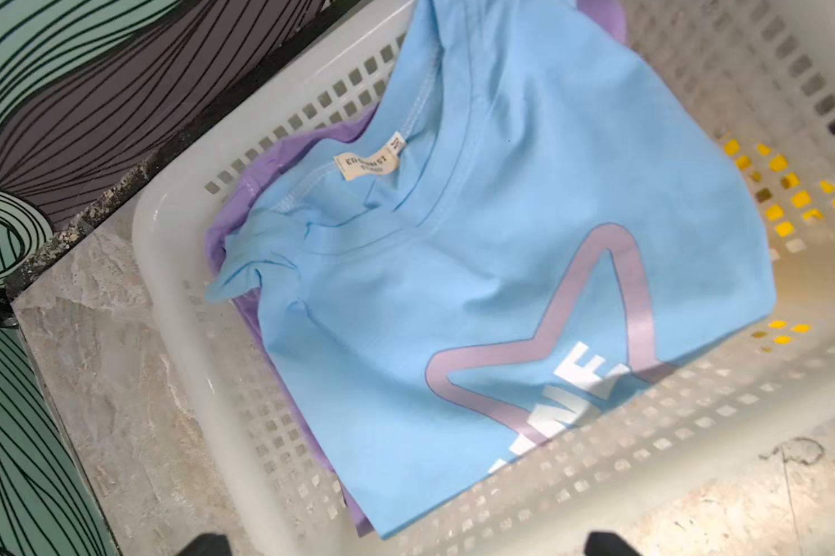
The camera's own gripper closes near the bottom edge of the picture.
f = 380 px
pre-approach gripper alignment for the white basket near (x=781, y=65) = 0.19 metres right and 0.11 metres up
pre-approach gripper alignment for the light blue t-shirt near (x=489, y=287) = 0.05 metres right and 0.01 metres up
